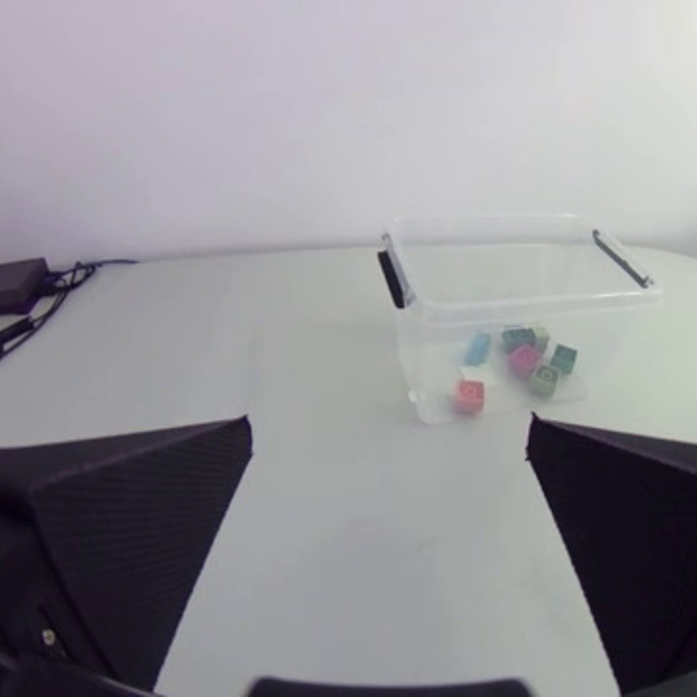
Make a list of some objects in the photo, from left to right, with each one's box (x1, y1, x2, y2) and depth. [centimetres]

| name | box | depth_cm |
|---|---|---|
| clear plastic storage box | [385, 215, 662, 424] | 36.5 |
| small colored cube | [455, 379, 484, 414] | 46.1 |
| small colored cube | [465, 333, 492, 366] | 40.5 |
| small colored cube | [501, 327, 536, 352] | 40.0 |
| small colored cube | [509, 345, 542, 378] | 43.0 |
| small colored cube | [530, 364, 560, 397] | 46.5 |
| small colored cube | [550, 345, 577, 376] | 43.8 |

